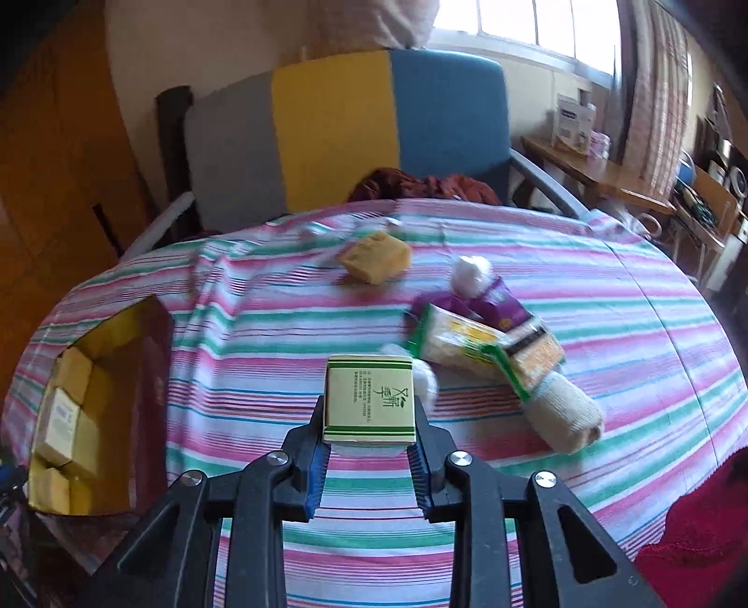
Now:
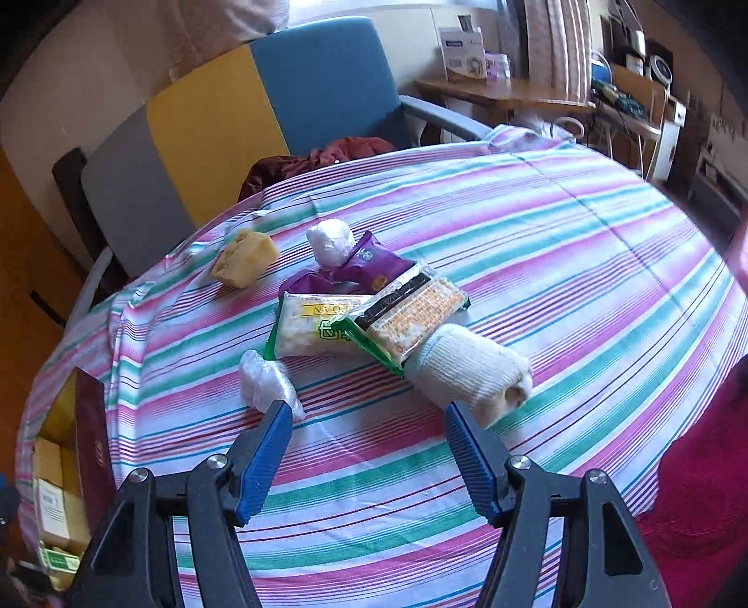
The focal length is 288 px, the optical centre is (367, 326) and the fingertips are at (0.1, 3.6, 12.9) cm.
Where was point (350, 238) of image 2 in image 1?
[489, 278]
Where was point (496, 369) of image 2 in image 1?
[588, 412]
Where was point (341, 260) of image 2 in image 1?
[478, 293]
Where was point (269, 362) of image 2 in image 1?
[418, 360]
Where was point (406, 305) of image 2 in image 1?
[534, 348]
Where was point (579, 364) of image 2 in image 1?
[628, 428]
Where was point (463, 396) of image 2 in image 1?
[563, 427]
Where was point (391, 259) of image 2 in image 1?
[516, 306]
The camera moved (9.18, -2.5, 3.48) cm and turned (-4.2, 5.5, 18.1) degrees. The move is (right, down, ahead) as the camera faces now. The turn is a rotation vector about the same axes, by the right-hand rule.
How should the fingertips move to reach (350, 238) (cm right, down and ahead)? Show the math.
Match in image 1: (489, 278)
Lens distortion: too large to triangulate
Depth by eye ≈ 25.1 cm
Right of the camera ≈ -1.5 cm
Down from the camera ≈ -7.9 cm
From the fingertips = (right, down, depth) - fingertips = (-1.5, -7.9, 25.1) - (0.1, 3.6, 12.9) = (-1.6, -11.5, 12.2) cm
Is that point where the fingertips would close? no
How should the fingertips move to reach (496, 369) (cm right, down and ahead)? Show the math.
Match in image 1: (588, 412)
Lens distortion: too large to triangulate
Depth by eye ≈ 15.3 cm
Right of the camera ≈ 7.4 cm
Down from the camera ≈ 2.5 cm
From the fingertips = (right, down, depth) - fingertips = (7.4, 2.5, 15.3) - (0.1, 3.6, 12.9) = (7.3, -1.1, 2.4) cm
Is that point where the fingertips would close? no
